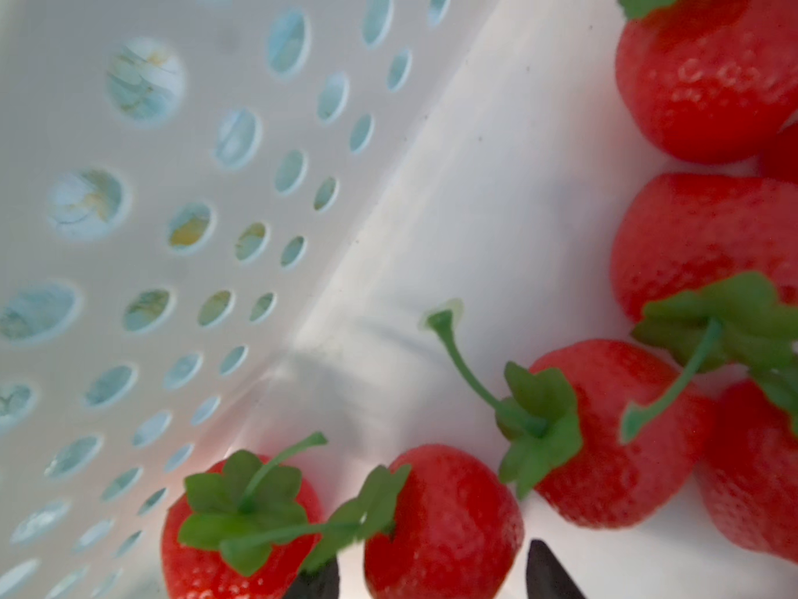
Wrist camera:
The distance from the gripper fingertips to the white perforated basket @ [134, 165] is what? about 9.3 centimeters
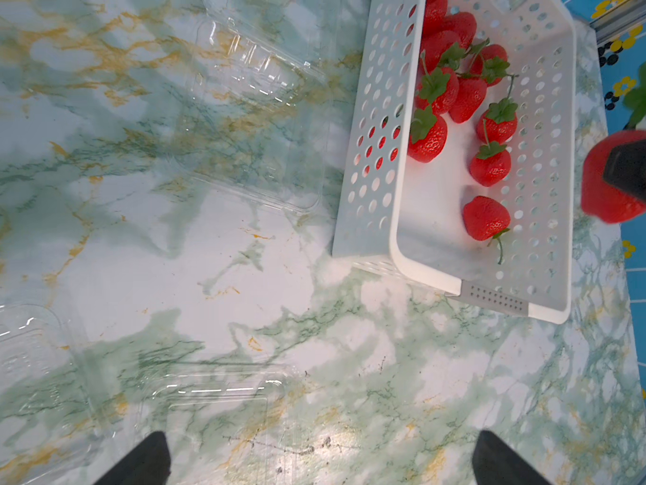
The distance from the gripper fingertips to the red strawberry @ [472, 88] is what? about 34.2 centimeters
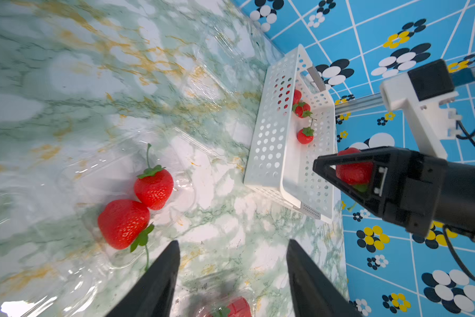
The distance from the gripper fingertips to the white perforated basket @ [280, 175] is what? about 17.7 centimeters
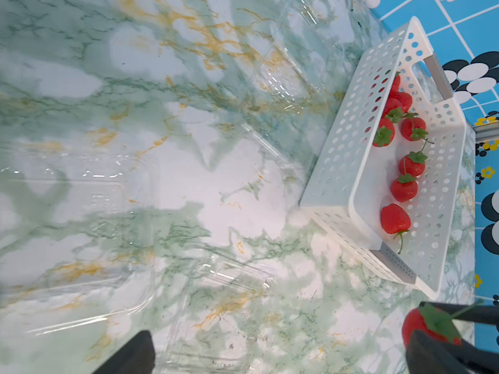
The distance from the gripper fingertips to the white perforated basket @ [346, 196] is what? about 17.9 centimeters
